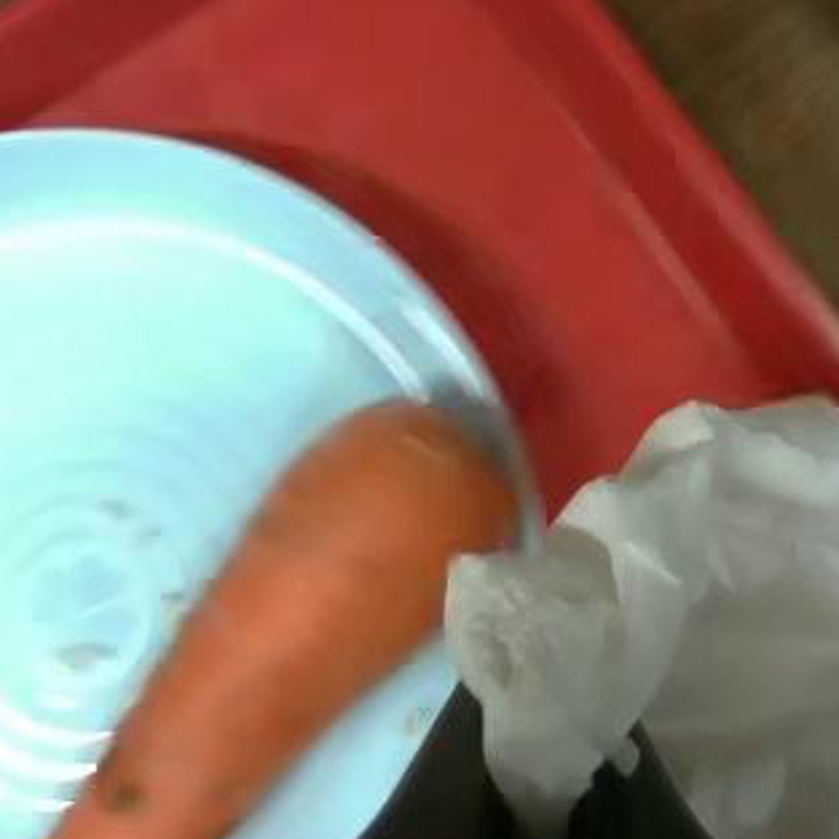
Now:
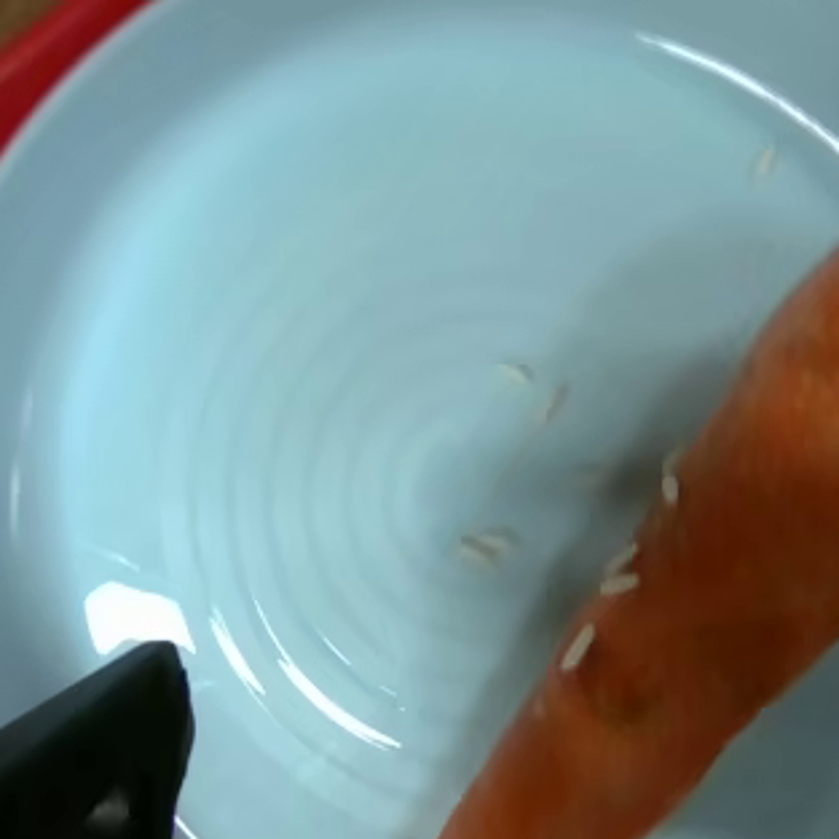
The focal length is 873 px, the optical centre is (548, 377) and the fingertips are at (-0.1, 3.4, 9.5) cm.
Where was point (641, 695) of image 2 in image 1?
[131, 790]
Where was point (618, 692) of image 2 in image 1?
[113, 787]
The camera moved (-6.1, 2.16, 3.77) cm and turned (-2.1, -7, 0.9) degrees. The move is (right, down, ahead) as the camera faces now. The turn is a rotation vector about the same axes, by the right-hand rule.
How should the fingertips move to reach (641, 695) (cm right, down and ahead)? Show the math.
Match in image 1: (131, 790)
Lens distortion: small
With the camera's turn undone = (131, 790) rotated by (2.1, 7, -0.9) degrees = (267, 738)
Disparity in x = 267 - 641 = -374 px
Pixels from centre = 267 - 548 = -281 px
Depth = (focal length * move right - pixels from centre * move ahead) / disparity = (873 * (-6.1) - (-281) * 3.77) / (-374) = (-5325.3 - (-1059.37)) / (-374) = -4265.93 / (-374) = 11.4 cm
Right of the camera = (x - centre x) * depth / focal length = (641 - 548) * 11.4 / 873 = 1.2 cm
Down from the camera = (y - centre y) * depth / focal length = (695 - 377) * 11.4 / 873 = 4.2 cm
Offset = (right, down, depth) - fingertips = (1.2, 4.2, 11.4) - (-0.1, 3.4, 9.5) = (1.3, 0.8, 1.9) cm
Between the fingers? maybe
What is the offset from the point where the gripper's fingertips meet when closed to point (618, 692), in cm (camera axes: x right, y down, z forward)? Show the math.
Match in image 1: (113, 787)
Lens distortion: small
With the camera's turn undone = (113, 787) rotated by (2.1, 7, -0.9) degrees = (250, 735)
Disparity in x = 250 - 618 = -368 px
Pixels from centre = 250 - 548 = -298 px
Depth = (focal length * move right - pixels from centre * move ahead) / disparity = (873 * (-6.1) - (-298) * 3.77) / (-368) = (-5325.3 - (-1123.46)) / (-368) = -4201.84 / (-368) = 11.4 cm
Right of the camera = (x - centre x) * depth / focal length = (618 - 548) * 11.4 / 873 = 0.9 cm
Down from the camera = (y - centre y) * depth / focal length = (692 - 377) * 11.4 / 873 = 4.1 cm
Offset = (right, down, depth) - fingertips = (0.9, 4.1, 11.4) - (-0.1, 3.4, 9.5) = (1.0, 0.7, 1.9) cm
Between the fingers? maybe
